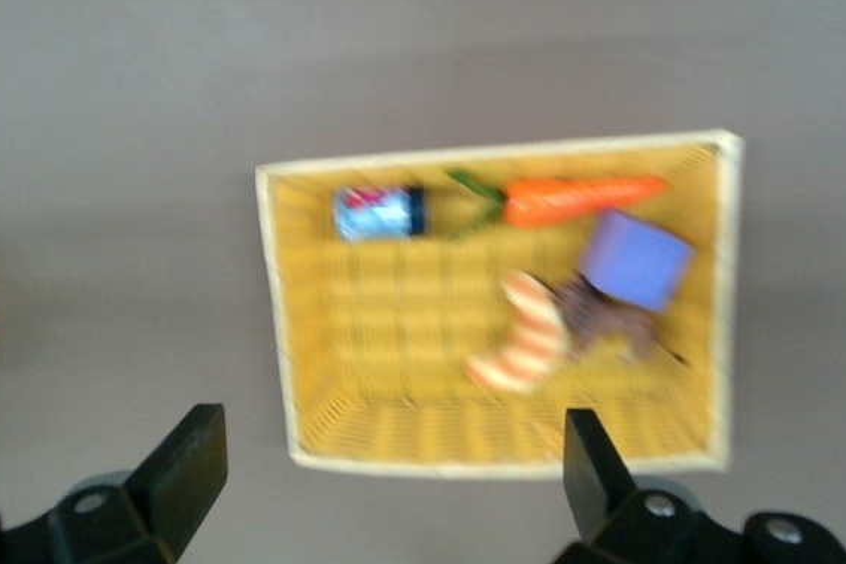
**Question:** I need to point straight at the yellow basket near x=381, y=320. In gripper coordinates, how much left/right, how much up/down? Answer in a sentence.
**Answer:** It's 4.3 centimetres to the left and 9.3 centimetres down in the gripper's frame.

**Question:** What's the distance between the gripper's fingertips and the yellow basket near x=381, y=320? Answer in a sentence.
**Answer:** The gap is 40.9 centimetres.

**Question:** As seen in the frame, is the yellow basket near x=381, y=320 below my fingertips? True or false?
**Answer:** False.

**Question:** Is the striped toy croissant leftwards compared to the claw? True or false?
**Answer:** false

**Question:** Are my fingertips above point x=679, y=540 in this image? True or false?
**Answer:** True.

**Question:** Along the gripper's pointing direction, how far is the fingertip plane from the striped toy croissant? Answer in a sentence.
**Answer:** That'd be 35.4 centimetres.

